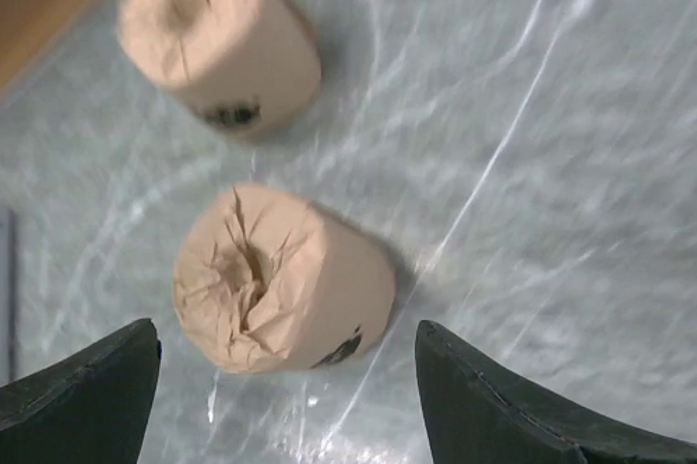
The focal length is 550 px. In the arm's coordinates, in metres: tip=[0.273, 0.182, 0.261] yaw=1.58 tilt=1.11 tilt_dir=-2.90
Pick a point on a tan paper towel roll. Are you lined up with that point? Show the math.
Tan paper towel roll: at (282, 287)
Going straight down, the gripper lands at: (456, 354)
Gap right in the image: about -0.065 m
Gap up in the image: about 0.034 m
Image right, in the arm's axes = (cos(yaw), sin(yaw)) = (cos(1.58), sin(1.58)) = (-0.009, 1.000)
Image up, in the arm's axes = (-sin(yaw), cos(yaw)) = (-1.000, -0.009)
Move = gap right * image right + gap up * image up = -0.065 * (-0.009, 1.000) + 0.034 * (-1.000, -0.009) = (-0.033, -0.065) m
Target = tip + move = (0.273, 0.182) + (-0.033, -0.065) = (0.240, 0.117) m
Length of the move = sqrt((-0.033)^2 + (-0.065)^2) = 0.073 m
Lined up (within 0.02 m)? 0.073 >= 0.02, so no
